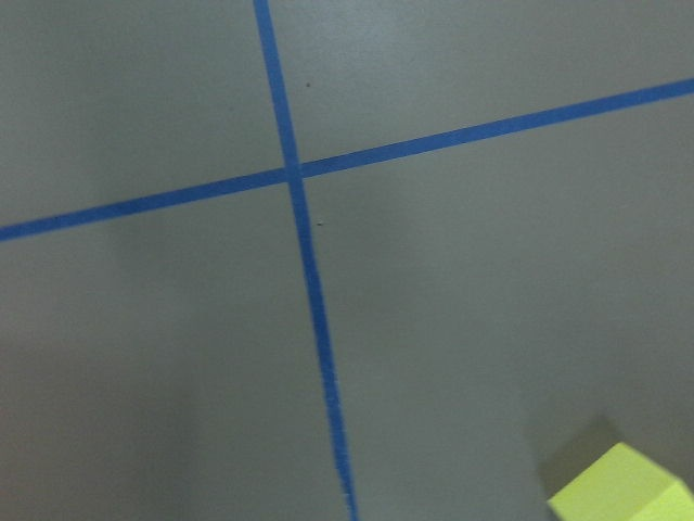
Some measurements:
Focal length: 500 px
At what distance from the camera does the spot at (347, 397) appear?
About 33.1 cm
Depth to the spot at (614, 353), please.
About 33.3 cm
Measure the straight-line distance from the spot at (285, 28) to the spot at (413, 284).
About 19.4 cm
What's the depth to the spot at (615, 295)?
About 33.4 cm
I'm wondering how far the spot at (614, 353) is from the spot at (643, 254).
About 6.9 cm
